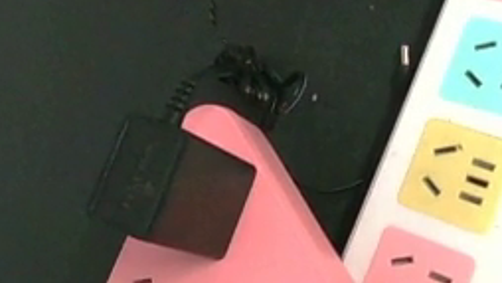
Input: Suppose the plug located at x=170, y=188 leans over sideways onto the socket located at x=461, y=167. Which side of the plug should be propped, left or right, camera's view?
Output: right
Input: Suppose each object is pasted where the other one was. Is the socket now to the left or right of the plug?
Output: left
